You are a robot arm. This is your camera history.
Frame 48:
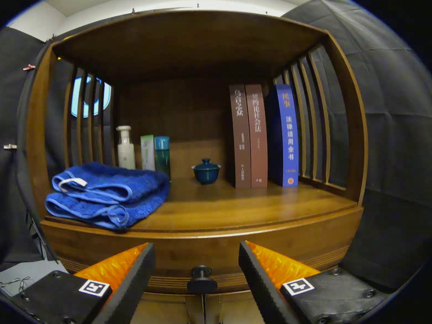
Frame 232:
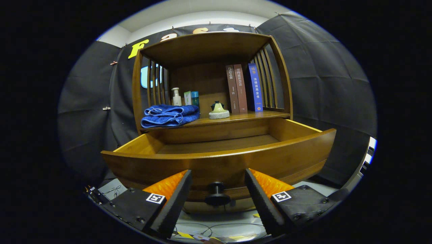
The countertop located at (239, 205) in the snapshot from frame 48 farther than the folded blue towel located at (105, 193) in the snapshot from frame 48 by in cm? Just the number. 7.7
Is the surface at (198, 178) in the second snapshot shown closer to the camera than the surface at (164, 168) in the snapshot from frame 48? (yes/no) Yes
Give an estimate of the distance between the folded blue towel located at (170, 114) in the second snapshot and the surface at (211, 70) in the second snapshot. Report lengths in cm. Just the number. 46.2
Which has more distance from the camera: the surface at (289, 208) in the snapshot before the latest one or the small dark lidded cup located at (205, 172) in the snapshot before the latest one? small dark lidded cup located at (205, 172) in the snapshot before the latest one
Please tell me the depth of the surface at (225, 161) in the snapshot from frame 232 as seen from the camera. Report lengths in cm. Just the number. 13.4
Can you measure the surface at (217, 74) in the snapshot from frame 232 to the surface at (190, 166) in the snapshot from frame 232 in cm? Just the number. 62.8
